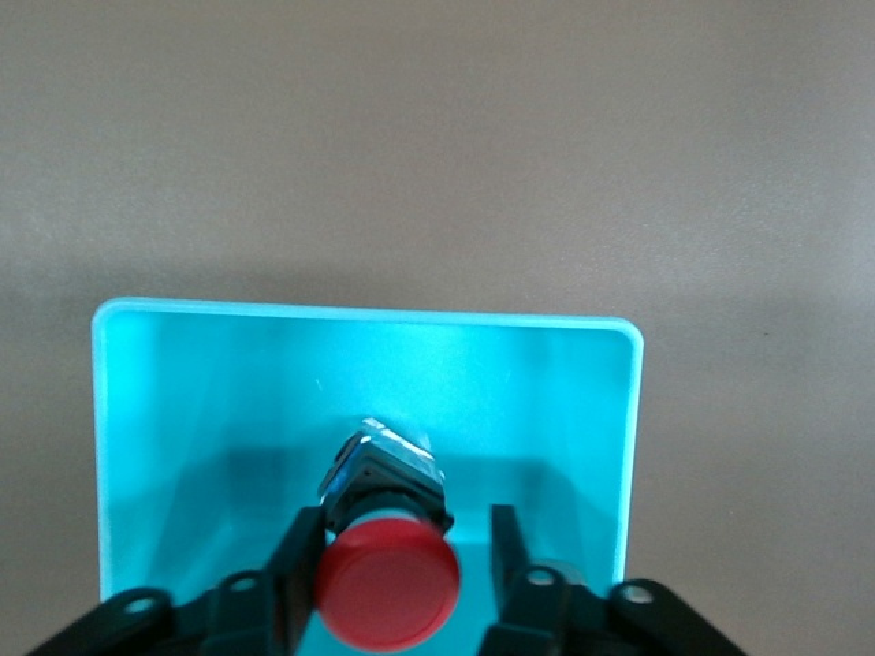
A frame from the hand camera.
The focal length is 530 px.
How far is the fingertip position from the red cap?
=> around 1.5 inches
